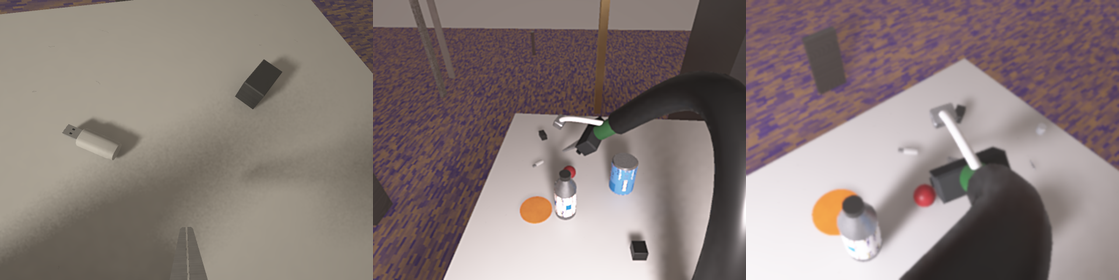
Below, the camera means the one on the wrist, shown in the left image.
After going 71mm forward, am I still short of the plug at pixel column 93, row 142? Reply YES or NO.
NO
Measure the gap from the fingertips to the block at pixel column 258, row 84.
133mm
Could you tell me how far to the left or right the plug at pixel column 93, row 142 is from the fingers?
65mm left
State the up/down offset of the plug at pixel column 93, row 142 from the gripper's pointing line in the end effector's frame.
32mm up
